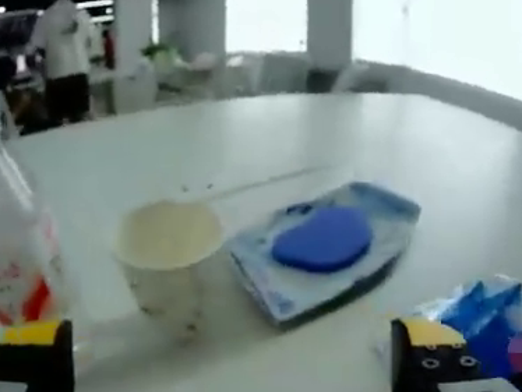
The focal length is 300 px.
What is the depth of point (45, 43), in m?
1.77
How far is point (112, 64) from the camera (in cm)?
496.1
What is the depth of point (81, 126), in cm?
75.1
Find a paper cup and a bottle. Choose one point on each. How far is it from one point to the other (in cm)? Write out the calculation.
Paper cup: pixel (166, 240), depth ≈ 16.8 cm
Bottle: pixel (2, 232), depth ≈ 10.3 cm
Gap across the image ≈ 6.6 cm
Depth gap = 16.8 - 10.3 = 6.5 cm
Total distance = sqrt(gap across the image^2 + depth gap^2) = sqrt(6.6^2 + 6.5^2) = 9.3 cm
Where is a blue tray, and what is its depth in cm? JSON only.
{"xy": [288, 295], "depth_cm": 21.2}
